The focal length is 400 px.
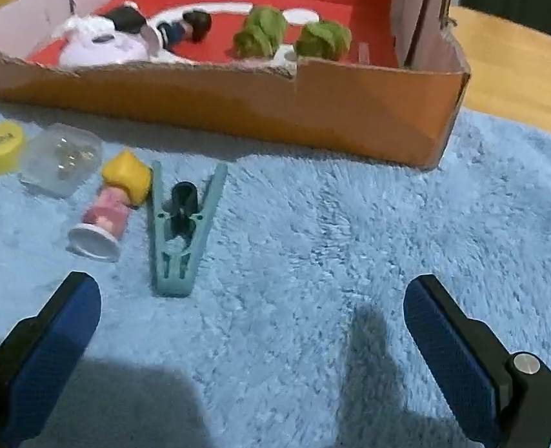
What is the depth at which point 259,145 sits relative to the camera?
0.182 metres

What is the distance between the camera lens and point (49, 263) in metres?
0.133

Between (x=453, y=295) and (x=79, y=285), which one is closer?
(x=79, y=285)

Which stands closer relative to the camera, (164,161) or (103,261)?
(103,261)

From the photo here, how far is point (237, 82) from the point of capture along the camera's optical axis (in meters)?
0.149

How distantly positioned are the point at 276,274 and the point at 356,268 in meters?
0.031

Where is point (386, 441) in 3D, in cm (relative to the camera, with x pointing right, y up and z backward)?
(3.6, -6.9, -10.8)

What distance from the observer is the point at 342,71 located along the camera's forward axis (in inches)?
5.47

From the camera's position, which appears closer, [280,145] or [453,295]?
[453,295]

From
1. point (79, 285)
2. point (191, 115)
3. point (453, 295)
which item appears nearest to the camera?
point (79, 285)

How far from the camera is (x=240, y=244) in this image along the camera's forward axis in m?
0.148

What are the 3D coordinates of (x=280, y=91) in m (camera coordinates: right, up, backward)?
(0.003, 0.053, -0.152)

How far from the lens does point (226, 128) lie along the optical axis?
178 millimetres

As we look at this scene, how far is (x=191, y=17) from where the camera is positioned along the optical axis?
23.4 cm

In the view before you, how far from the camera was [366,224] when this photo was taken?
0.159 metres

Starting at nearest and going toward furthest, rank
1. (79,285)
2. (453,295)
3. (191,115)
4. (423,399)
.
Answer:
(79,285), (423,399), (453,295), (191,115)

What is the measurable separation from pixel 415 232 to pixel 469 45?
0.831ft

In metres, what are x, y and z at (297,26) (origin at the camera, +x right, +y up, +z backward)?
(0.018, 0.144, -0.263)

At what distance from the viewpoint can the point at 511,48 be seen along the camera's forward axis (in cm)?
31.0

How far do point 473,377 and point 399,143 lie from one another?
12.1cm

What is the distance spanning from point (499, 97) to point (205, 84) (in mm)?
223

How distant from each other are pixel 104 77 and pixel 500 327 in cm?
19.7

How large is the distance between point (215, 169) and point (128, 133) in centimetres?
5.3
